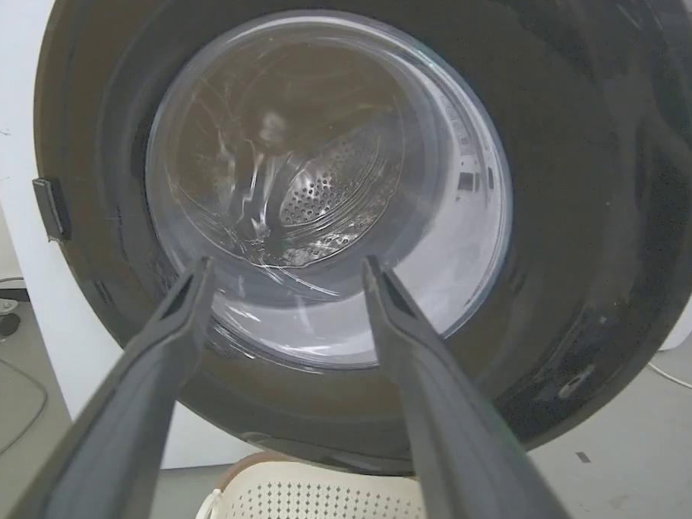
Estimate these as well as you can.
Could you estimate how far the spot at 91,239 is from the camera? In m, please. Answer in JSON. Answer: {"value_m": 0.331}
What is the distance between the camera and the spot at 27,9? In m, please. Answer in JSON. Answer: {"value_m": 0.262}
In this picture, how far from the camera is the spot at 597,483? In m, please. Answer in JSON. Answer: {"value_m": 0.673}
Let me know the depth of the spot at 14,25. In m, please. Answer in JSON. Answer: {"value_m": 0.263}
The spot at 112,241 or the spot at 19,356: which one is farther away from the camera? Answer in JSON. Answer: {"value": "spot at 19,356"}
